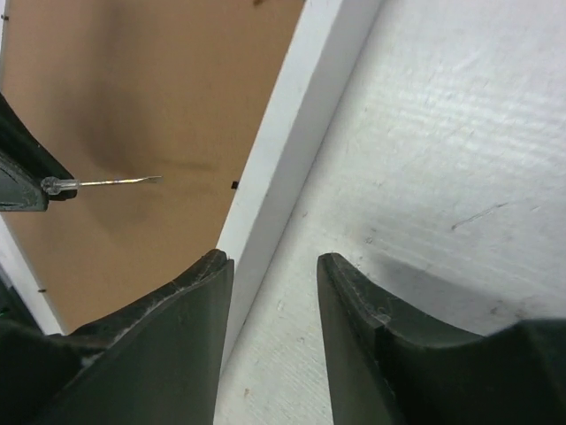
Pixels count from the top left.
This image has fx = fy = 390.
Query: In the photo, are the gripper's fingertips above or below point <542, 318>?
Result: above
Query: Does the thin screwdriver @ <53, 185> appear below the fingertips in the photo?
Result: no
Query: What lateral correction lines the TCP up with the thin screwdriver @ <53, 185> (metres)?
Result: left 0.122
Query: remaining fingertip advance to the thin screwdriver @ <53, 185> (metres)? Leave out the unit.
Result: 0.064
